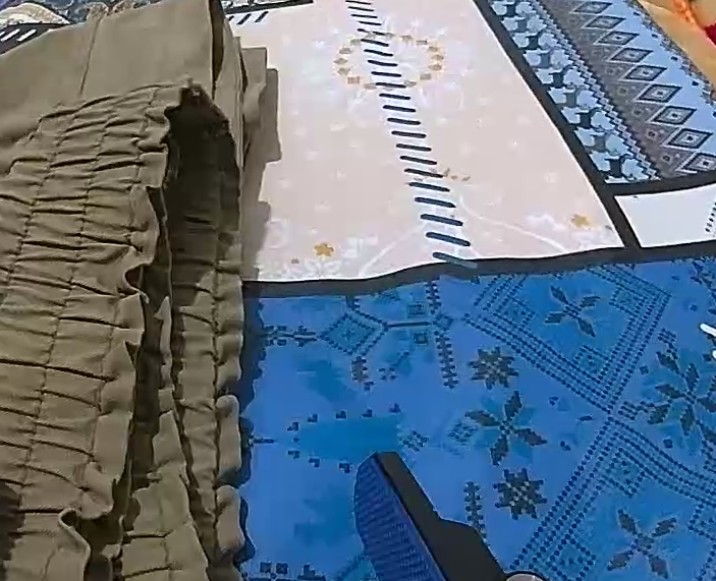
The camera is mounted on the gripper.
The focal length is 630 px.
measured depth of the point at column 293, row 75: 295 millimetres.
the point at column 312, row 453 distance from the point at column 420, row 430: 30 millimetres.
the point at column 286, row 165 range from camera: 248 millimetres.
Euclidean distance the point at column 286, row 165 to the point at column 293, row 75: 72 millimetres.
